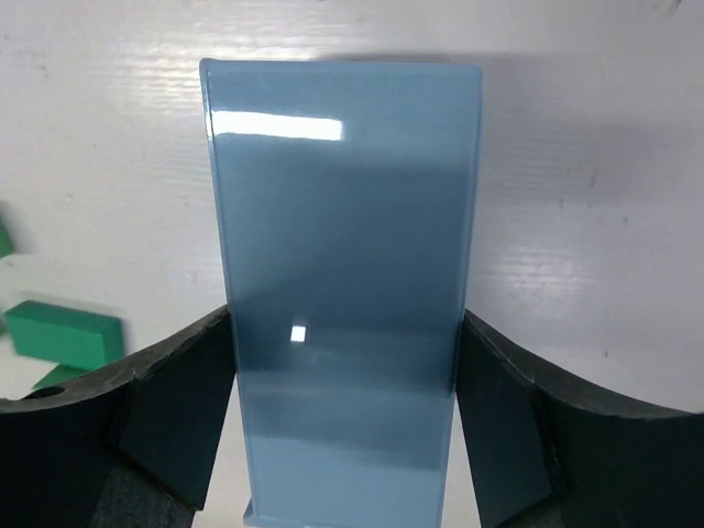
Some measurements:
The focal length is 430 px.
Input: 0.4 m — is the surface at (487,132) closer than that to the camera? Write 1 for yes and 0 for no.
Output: 1
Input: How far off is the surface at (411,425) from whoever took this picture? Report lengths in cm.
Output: about 14.0 cm
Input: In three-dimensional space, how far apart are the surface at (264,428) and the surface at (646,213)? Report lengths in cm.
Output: about 18.0 cm
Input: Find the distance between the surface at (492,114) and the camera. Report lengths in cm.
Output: about 17.6 cm
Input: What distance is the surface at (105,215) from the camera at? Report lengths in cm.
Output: about 21.1 cm
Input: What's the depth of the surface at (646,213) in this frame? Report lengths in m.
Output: about 0.186 m
